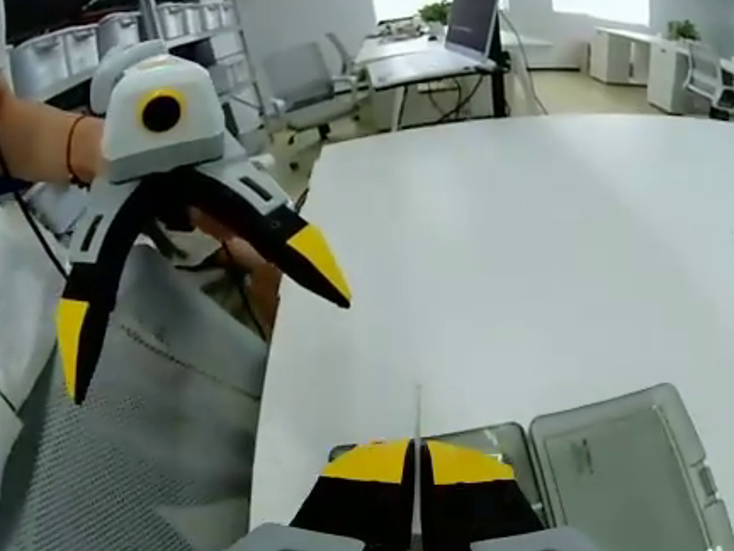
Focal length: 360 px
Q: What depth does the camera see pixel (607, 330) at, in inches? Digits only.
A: 10.1
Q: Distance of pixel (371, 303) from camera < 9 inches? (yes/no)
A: No
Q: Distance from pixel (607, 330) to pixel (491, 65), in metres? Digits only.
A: 0.628
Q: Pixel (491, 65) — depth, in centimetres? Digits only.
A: 63.5
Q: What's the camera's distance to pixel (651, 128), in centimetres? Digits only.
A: 54.4
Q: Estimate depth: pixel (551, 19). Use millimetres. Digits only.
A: 3395
